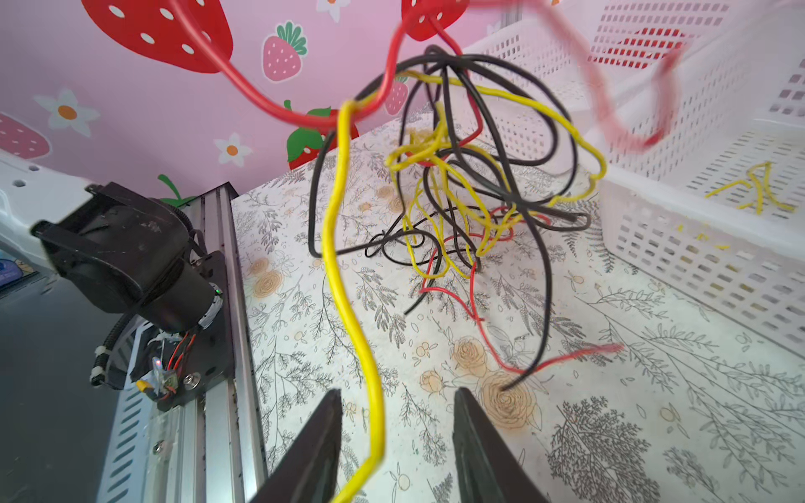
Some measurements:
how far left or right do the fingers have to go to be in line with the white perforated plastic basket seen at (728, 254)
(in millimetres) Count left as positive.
-205
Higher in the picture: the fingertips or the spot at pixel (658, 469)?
the fingertips
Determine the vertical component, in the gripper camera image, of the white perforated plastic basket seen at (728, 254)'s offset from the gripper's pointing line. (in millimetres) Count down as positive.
-5
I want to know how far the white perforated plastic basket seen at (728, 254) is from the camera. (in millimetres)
173
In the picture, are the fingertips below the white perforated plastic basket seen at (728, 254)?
yes
